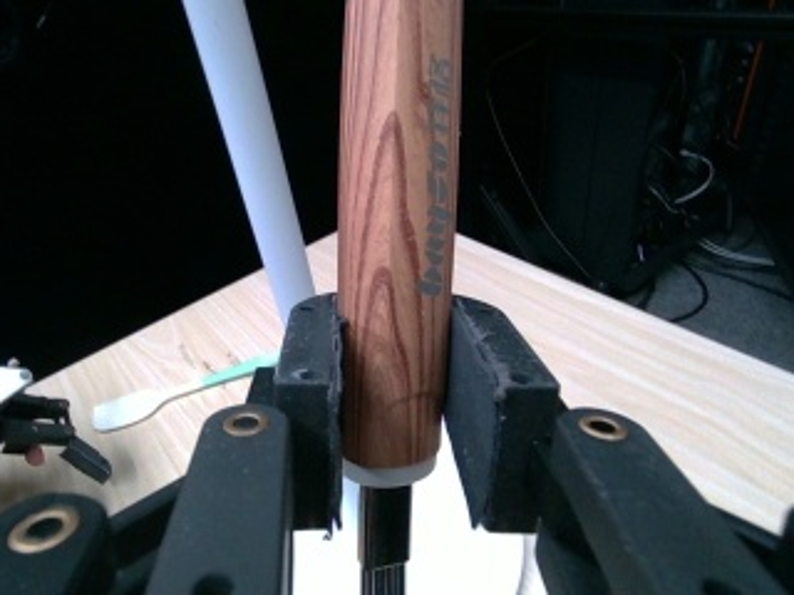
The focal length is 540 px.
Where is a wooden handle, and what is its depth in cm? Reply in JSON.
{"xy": [400, 105], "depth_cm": 8.5}
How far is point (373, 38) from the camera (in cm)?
8.5
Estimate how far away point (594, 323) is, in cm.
49.5
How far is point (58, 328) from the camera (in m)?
1.12
